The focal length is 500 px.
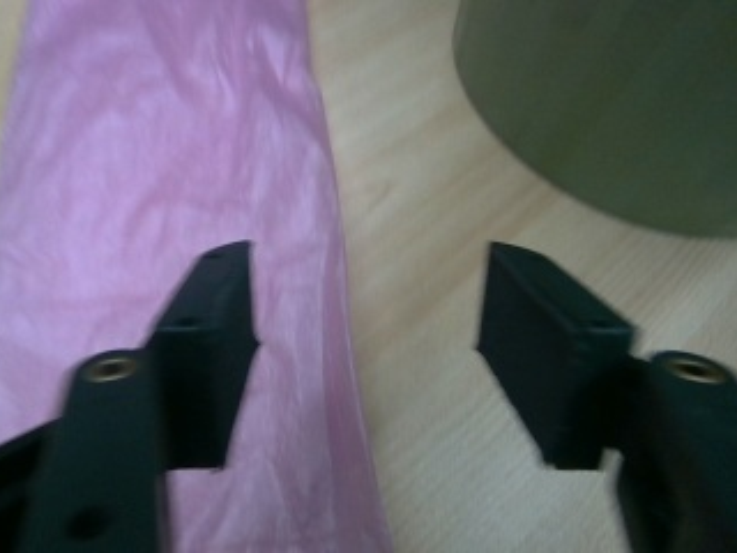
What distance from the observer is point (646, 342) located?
16.5 centimetres

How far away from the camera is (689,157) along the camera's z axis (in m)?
0.15

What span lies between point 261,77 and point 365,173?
0.06m

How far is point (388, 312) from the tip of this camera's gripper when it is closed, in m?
0.04

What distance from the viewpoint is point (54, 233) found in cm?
15.3

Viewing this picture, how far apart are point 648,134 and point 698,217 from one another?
1.64 inches

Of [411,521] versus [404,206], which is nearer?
[411,521]

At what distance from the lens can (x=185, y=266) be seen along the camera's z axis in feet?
0.51

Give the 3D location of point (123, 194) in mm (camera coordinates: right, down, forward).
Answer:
(-83, -28, 162)

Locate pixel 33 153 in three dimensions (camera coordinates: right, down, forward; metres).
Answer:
(-0.116, -0.043, 0.164)

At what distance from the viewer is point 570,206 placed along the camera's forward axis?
18.5 centimetres

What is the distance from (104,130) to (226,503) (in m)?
0.13

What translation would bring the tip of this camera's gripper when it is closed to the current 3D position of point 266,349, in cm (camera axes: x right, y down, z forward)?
(-3.1, 1.4, 3.4)

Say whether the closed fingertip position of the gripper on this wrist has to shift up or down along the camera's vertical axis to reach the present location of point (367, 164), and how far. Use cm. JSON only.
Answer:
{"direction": "up", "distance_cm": 4.8}

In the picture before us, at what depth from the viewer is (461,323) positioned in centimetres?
15.8

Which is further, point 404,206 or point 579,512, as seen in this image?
point 404,206

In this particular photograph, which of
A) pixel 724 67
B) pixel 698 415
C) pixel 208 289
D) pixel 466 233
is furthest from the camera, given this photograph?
pixel 466 233

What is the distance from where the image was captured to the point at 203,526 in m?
0.12

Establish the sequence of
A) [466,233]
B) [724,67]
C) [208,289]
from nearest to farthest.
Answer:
[208,289] → [724,67] → [466,233]

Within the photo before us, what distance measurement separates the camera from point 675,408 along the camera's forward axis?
0.06 m

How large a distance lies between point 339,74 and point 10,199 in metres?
0.13

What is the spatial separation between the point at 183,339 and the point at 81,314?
9.5cm

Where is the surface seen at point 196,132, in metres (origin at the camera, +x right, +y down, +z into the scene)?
(-0.062, -0.052, 0.177)

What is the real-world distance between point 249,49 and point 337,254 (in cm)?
9.8

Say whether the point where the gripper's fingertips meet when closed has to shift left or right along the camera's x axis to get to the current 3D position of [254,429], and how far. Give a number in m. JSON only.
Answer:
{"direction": "left", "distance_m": 0.032}

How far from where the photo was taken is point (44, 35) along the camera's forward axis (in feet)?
0.61

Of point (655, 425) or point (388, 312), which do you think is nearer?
point (655, 425)
